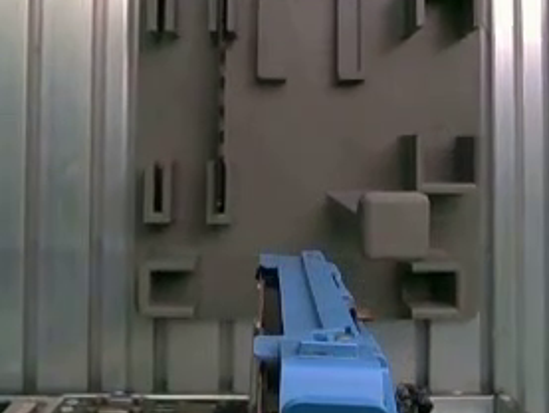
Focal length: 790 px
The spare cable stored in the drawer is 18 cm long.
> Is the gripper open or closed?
It looks closed
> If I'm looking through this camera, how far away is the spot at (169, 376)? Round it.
Close to 19 in.
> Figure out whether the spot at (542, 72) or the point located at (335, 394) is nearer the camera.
The point located at (335, 394), it seems.
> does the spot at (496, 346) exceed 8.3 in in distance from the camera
Yes
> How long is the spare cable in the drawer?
18 cm
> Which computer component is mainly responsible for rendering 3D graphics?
The GPU
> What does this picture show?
A blue gripper reaches over a gray plate with raised slots and brackets, which lies on a ribbed metallic surface.
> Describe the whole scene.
A gray plate with raised slots, U-shaped brackets and a rounded square block sits on a silvery, grooved metal surface. A blue mechanical part, likely the gripper, extends up from the bottom of the view. Some darker hardware is partly visible along the bottom edge.
